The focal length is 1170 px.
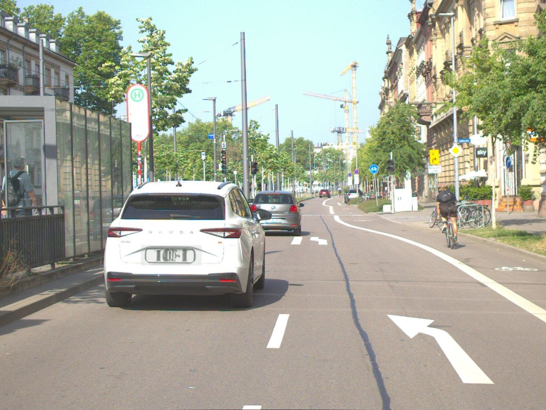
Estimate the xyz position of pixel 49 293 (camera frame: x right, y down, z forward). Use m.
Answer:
(-2.96, 1.16, 15.48)

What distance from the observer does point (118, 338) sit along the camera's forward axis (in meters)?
11.9

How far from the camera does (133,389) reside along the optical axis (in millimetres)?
8887

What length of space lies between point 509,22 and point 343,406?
56.8 m

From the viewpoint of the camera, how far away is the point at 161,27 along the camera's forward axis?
3142 centimetres

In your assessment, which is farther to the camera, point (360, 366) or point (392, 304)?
point (392, 304)

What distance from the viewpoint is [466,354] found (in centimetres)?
1083

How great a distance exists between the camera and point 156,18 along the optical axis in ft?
103

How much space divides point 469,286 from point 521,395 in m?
9.98

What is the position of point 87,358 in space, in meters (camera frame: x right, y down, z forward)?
(-1.65, 1.36, 10.42)

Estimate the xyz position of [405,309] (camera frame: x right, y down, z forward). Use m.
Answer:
(1.69, 1.32, 14.95)

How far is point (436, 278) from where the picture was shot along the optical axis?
20.1 meters

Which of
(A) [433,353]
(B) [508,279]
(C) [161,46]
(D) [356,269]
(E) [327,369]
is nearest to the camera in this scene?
(E) [327,369]

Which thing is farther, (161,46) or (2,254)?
(161,46)

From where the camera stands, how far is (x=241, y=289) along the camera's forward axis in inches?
524

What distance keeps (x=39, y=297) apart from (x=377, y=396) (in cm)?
727

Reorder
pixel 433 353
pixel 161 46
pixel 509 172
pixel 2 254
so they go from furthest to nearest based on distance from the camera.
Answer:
pixel 509 172
pixel 161 46
pixel 2 254
pixel 433 353

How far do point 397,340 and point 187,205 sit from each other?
3.12 meters

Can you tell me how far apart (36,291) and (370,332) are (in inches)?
210

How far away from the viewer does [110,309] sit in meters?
13.8

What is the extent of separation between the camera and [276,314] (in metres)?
14.0

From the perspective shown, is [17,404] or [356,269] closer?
[17,404]

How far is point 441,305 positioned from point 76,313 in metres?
4.81
